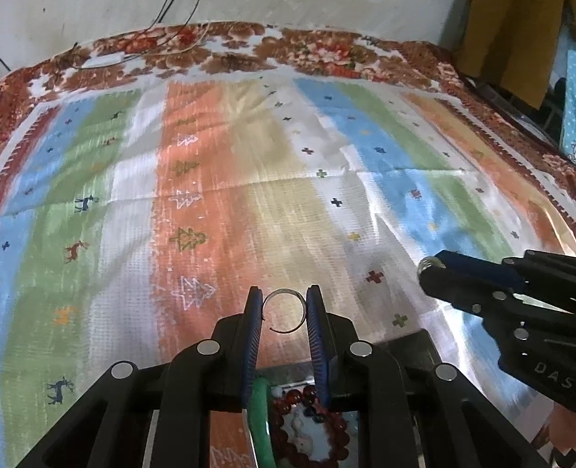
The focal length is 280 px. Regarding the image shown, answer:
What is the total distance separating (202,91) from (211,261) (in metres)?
0.43

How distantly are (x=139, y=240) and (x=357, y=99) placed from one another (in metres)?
0.59

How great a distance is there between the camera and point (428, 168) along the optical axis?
0.46m

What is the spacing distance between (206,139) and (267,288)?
27.9 cm

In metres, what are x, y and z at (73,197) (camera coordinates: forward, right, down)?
(0.303, -0.293, -0.048)

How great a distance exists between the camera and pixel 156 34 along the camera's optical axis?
696 mm

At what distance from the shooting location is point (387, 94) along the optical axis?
0.70m

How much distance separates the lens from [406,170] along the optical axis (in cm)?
43.7

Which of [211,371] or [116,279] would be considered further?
[116,279]

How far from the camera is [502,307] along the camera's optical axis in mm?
95

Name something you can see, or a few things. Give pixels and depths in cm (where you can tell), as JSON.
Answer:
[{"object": "green bangle", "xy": [263, 418]}, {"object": "striped cloth", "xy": [196, 163], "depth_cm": 38.0}, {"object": "thin silver bangle", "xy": [284, 311]}]

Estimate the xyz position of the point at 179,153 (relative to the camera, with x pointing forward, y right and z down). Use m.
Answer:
(0.392, -0.164, -0.121)

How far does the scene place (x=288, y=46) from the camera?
0.77 meters

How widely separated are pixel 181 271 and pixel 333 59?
2.736ft

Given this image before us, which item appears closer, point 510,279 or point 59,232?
point 510,279

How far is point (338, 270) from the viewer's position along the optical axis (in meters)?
0.30

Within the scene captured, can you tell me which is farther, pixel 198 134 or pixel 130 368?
pixel 198 134

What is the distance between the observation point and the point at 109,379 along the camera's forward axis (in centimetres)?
5.9
